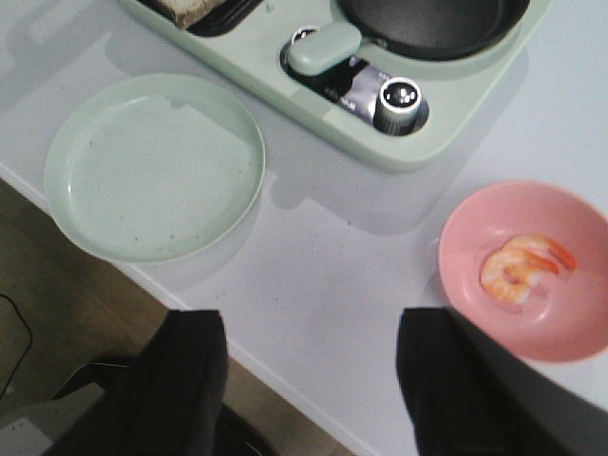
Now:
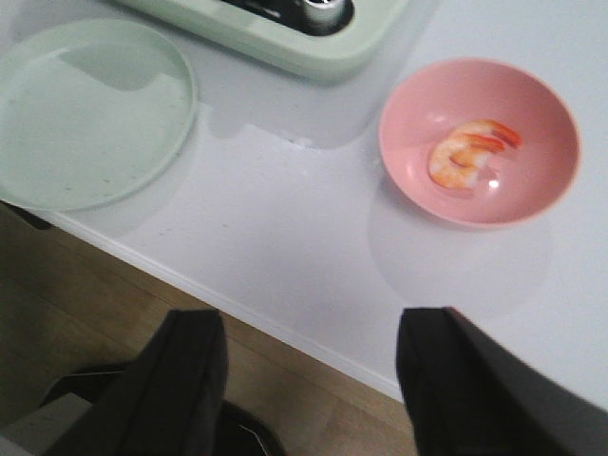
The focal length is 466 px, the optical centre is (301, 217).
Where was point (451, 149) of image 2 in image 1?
[506, 262]
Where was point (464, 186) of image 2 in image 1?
[513, 301]
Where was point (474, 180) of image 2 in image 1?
[525, 297]
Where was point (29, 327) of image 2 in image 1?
[62, 306]
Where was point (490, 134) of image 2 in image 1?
[546, 253]
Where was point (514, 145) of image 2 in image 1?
[568, 268]
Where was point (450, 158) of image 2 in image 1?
[504, 270]
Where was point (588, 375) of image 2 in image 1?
out of view
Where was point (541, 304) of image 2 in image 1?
hidden
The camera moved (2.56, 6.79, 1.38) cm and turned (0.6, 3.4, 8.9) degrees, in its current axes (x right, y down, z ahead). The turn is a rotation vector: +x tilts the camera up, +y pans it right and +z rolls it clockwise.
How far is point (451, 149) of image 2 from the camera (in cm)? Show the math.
Same point in image 1: (506, 262)
Lens distortion: small
With the camera's turn undone = (506, 262) rotated by (-0.6, -3.4, -8.9) degrees = (479, 236)
Parallax in y = 236 - 149 = 87 px
Pixels from centre = 236 - 217 = 19 px
Depth = (focal length * move down - pixels from centre * move ahead) / parallax = (466 * 6.79 - 19 * 1.38) / 87 = (3164.14 - 26.22) / 87 = 3137.92 / 87 = 36.1 cm
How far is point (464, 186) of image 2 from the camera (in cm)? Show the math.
Same point in image 1: (513, 301)
Lens distortion: small
With the camera's turn undone = (513, 301) rotated by (-0.6, -3.4, -8.9) degrees = (491, 273)
Parallax in y = 273 - 186 = 87 px
Pixels from centre = 273 - 217 = 56 px
Depth = (focal length * move down - pixels from centre * move ahead) / parallax = (466 * 6.79 - 56 * 1.38) / 87 = (3164.14 - 77.28) / 87 = 3086.86 / 87 = 35.5 cm
